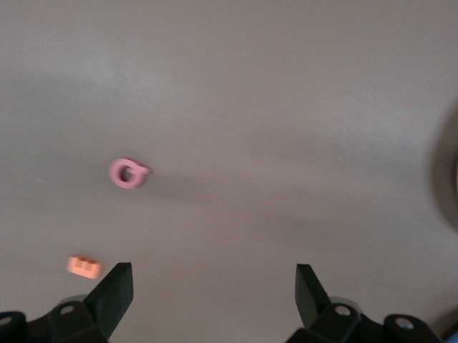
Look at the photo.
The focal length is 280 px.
<question>Work out how much the end effector should move sideways and vertically to point at the pink letter at <128, 173>.</question>
<answer>Correction is 10.3 centimetres to the left and 5.1 centimetres up.</answer>
<question>The orange letter at <85, 266> — how far ahead of the fingertips along the approach axis?</question>
<answer>That'd be 15.3 centimetres.</answer>
<question>Estimate the distance between the camera and the pink letter at <128, 173>.</question>
<answer>It's 30.4 centimetres away.</answer>
<question>Gripper needs to go left or right to reach the orange letter at <85, 266>?</question>
<answer>Left.</answer>
